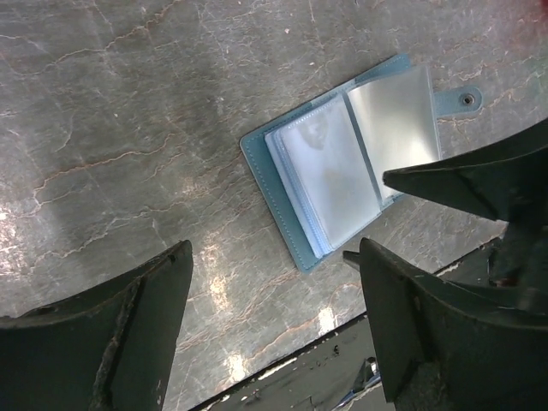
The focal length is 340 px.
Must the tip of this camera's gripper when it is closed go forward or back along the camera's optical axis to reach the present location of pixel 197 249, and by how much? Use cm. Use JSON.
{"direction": "forward", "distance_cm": 4.9}

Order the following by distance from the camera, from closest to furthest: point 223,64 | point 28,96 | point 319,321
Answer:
point 28,96 < point 223,64 < point 319,321

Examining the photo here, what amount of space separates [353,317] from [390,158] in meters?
0.130

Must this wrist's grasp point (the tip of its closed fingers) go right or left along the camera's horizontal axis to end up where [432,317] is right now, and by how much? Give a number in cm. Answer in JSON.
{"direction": "right", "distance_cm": 3.8}

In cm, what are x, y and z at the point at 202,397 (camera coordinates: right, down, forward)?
(-4.9, 12.2, 21.2)

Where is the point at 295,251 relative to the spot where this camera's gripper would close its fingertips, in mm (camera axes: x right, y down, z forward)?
(13, 11, 80)

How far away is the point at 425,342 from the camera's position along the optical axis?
8.2cm

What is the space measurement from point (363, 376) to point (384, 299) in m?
0.207

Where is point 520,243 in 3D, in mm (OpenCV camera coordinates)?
(121, 19, 167)

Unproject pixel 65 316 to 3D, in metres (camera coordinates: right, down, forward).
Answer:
(-0.044, 0.023, 0.069)

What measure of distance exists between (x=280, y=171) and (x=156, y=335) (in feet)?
0.423

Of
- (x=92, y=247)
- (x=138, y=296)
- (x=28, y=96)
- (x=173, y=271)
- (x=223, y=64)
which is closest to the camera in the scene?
(x=138, y=296)

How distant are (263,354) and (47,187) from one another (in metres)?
0.166

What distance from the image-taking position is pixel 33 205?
0.154 m

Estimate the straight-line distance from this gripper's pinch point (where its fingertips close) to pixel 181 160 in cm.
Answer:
7.9

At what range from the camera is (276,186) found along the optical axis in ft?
0.708

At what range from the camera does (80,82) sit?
15.8 cm

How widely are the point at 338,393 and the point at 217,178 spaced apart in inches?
7.98

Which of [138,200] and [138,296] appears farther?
[138,200]

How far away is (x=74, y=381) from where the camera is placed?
0.066m

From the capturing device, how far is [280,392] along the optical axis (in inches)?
9.56

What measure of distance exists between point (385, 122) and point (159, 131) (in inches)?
6.27

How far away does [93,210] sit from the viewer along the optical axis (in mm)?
167

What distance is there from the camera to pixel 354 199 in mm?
241

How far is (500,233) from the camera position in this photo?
1.255 feet
